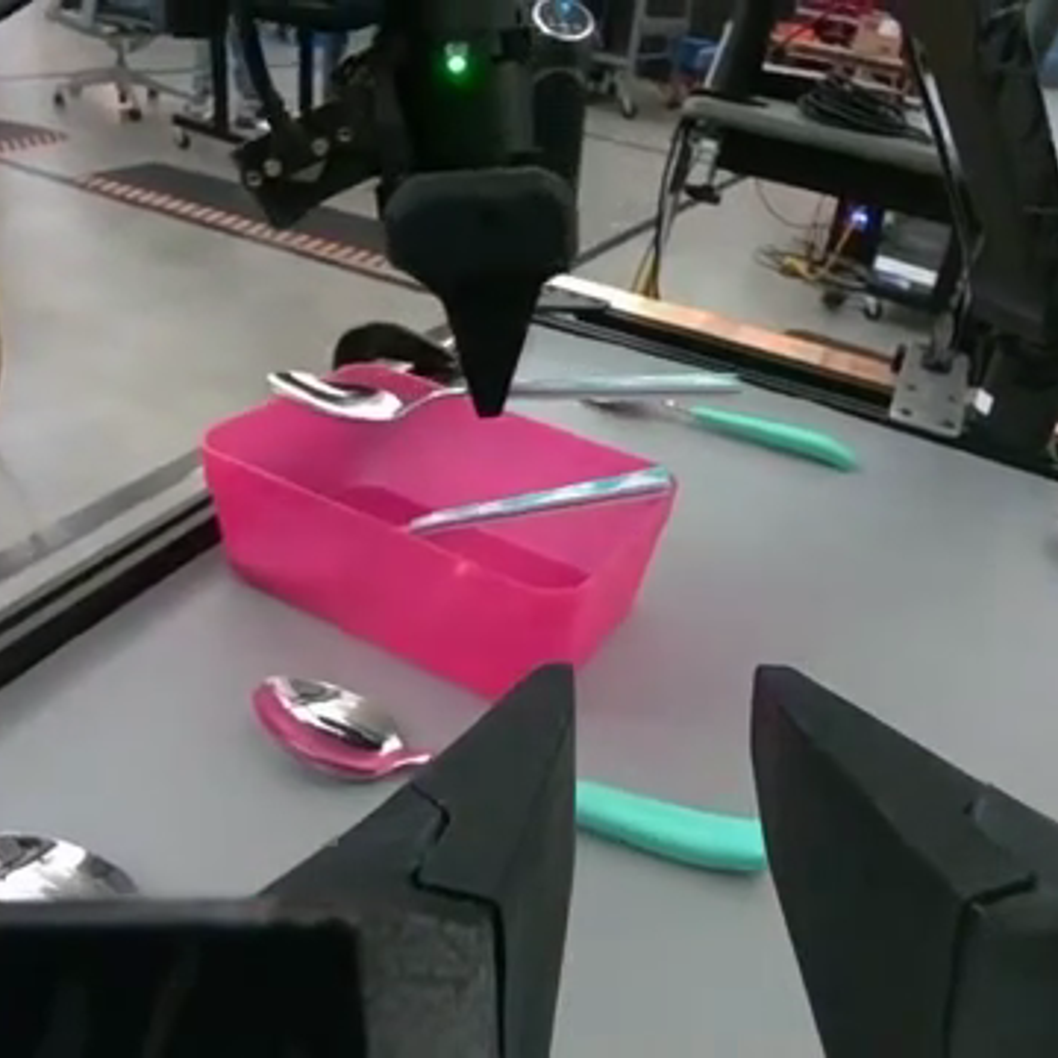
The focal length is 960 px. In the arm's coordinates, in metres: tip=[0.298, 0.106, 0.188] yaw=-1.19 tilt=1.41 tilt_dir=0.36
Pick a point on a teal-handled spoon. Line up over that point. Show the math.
Teal-handled spoon: at (321, 721)
Spot straight below the gripper: below the image
Gap right in the image ≈ -0.081 m
Gap up in the image ≈ 0.180 m
Image right, in the arm's axes = (cos(yaw), sin(yaw)) = (cos(-1.19), sin(-1.19)) = (0.372, -0.928)
Image up, in the arm's axes = (-sin(yaw), cos(yaw)) = (0.928, 0.372)
Move = gap right × image right + gap up × image up = -0.081 × (0.372, -0.928) + 0.180 × (0.928, 0.372) = (0.137, 0.142) m
Goal = tip + move = (0.298, 0.106) + (0.137, 0.142) = (0.435, 0.248) m
Distance to move = √(0.137² + 0.142²) = 0.197 m
Lined up to begin with (within 0.02 m)? 0.197 ≥ 0.02, so no
